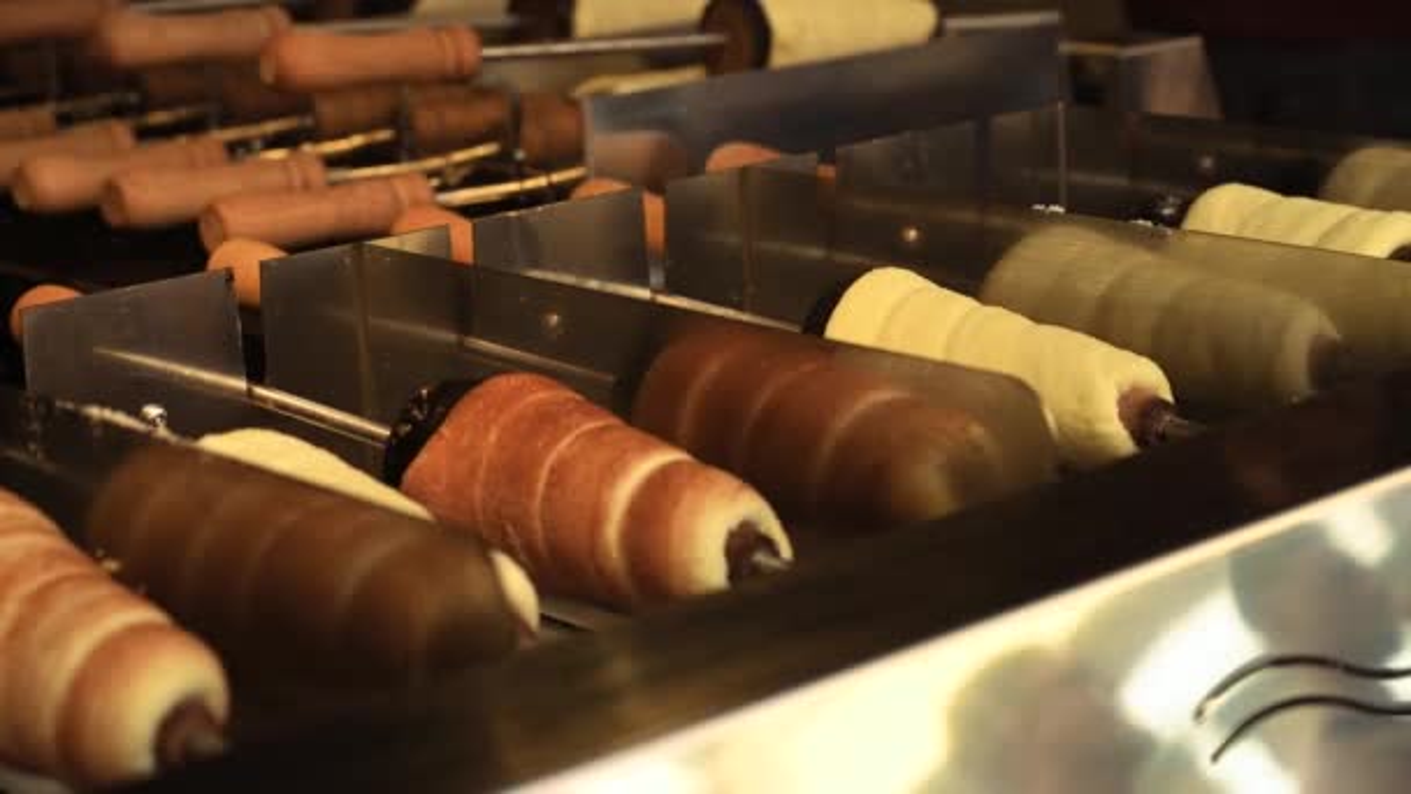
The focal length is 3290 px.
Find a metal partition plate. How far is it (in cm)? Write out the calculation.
Location: (825, 100)
Endpoints: (588, 142), (1061, 63)
Span in the image = sqrt((1061 - 588)^2 + (142 - 63)^2) = 480 px
Actual span: about 29.9 cm
Depth = focal length * actual span / span in the image = 3290 * 29.9 / 480 = 204.9 cm
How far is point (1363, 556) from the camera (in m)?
1.280
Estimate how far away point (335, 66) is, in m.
1.985
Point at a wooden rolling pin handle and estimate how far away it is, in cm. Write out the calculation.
Location: (314, 212)
Endpoints: (200, 228), (432, 196)
Span in the image = sqrt((432 - 200)^2 + (228 - 196)^2) = 234 px
Actual span: about 13.1 cm
Depth = focal length * actual span / span in the image = 3290 * 13.1 / 234 = 184.2 cm
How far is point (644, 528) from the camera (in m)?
1.275
